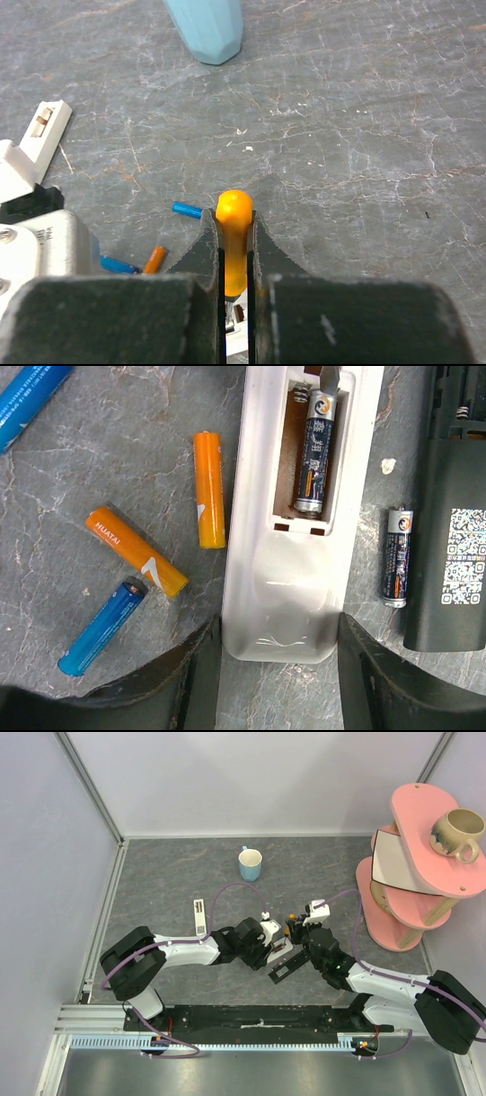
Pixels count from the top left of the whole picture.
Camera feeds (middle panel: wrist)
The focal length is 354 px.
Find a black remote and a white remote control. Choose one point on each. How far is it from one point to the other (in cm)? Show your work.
Black remote: pixel (460, 525), depth ~ 14.4 cm
White remote control: pixel (289, 579), depth ~ 13.5 cm
Offset across the image ~ 7.4 cm
Depth offset = 14.4 - 13.5 = 0.9 cm
Total distance = sqrt(offset across the image**2 + depth offset**2) = sqrt(7.4**2 + 0.9**2) = 7.5 cm
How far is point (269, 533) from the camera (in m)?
0.129
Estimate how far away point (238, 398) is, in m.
0.136
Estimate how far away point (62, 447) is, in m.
0.130
